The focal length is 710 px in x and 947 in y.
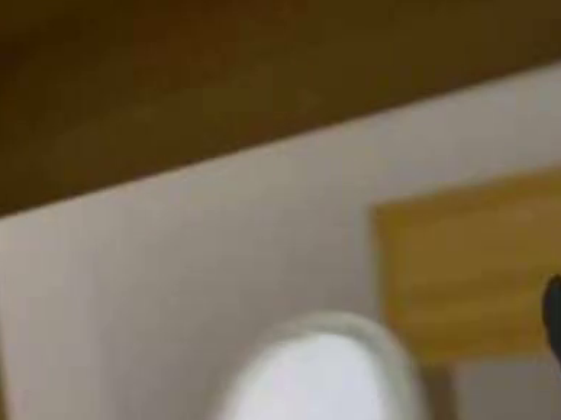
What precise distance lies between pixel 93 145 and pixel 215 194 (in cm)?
30.1

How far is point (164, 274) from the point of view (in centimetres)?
122.0

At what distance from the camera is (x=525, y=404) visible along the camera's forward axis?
1.044 metres

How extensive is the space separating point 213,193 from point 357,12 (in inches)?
17.94

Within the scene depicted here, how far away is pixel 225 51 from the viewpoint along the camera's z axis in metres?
0.847

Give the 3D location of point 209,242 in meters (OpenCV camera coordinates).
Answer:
(-0.123, 0.042, 1.190)

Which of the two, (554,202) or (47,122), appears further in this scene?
(47,122)

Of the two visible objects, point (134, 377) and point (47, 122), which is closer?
point (47, 122)

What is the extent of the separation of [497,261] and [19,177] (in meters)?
0.711

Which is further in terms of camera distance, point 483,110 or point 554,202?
point 483,110

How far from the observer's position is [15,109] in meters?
0.952

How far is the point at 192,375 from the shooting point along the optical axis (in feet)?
3.985

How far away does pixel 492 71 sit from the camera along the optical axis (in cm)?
75.6

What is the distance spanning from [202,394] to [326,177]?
0.357 m

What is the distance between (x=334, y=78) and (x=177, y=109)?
0.645 feet

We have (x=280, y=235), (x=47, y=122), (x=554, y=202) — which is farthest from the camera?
(x=280, y=235)

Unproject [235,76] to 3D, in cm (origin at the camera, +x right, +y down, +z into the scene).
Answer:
(-5.6, -11.7, 84.6)

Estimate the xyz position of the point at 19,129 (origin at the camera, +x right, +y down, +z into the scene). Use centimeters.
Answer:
(-36.2, -8.4, 95.3)

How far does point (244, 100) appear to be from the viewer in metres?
0.846

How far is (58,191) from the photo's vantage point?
936 mm

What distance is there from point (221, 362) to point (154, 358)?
0.131 meters

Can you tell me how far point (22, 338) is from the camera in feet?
4.339

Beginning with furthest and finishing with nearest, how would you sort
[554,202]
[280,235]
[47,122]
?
[280,235] → [47,122] → [554,202]
